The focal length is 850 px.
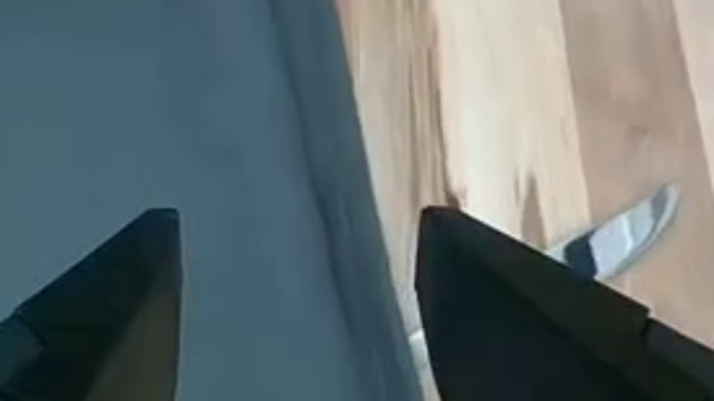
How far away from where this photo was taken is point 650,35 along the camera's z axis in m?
0.37

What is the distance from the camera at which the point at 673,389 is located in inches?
2.66

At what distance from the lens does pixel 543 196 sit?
0.35 metres

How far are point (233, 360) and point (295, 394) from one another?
1.06 inches

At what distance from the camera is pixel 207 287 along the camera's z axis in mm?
340

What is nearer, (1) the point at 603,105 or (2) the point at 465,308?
(2) the point at 465,308

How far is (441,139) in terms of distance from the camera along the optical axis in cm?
35.8

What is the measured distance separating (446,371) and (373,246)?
0.799 feet

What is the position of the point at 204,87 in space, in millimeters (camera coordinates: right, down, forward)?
(-68, -50, 367)

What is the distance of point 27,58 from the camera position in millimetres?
381

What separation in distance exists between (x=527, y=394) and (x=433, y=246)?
28 millimetres

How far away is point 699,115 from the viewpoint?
356 mm

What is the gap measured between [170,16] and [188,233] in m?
0.11

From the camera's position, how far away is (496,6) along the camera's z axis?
1.236ft

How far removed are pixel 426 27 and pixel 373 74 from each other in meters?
0.03

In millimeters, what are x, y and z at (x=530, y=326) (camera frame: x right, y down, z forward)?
(15, 11, 79)

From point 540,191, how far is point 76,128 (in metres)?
0.20

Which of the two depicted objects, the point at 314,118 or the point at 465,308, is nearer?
the point at 465,308

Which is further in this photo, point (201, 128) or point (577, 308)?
point (201, 128)

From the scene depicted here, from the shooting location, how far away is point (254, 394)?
32.5 centimetres

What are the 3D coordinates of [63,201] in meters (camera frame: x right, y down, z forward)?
(-0.128, 0.001, 0.356)
